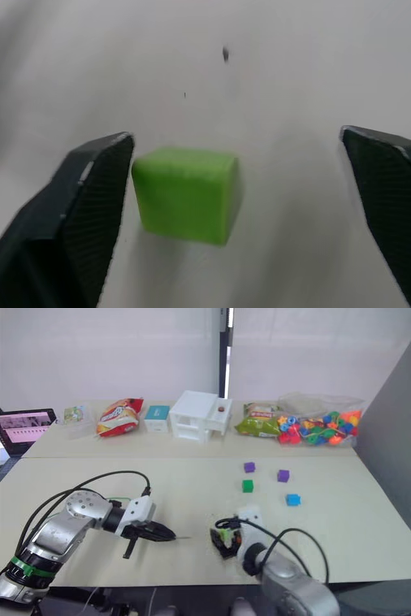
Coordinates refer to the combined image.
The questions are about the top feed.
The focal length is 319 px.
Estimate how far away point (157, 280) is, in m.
0.099
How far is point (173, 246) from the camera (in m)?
0.103
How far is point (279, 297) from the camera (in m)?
0.091
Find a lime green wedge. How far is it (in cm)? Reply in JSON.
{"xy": [187, 195], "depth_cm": 9.3}
